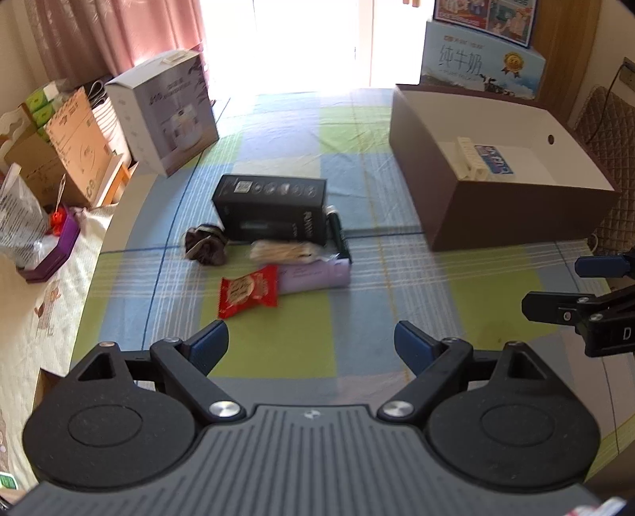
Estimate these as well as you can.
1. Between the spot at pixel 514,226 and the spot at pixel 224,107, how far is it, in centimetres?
About 62.2 centimetres, straight-line.
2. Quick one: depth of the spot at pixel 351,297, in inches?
Estimated at 12.8 inches.
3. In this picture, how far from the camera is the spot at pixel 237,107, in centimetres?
Depth: 59.6 centimetres.
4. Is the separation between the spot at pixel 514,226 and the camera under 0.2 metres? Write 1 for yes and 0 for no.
0
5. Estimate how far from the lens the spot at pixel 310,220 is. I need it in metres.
About 0.318 metres from the camera.
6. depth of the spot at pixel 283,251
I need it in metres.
Estimated at 0.324 metres.
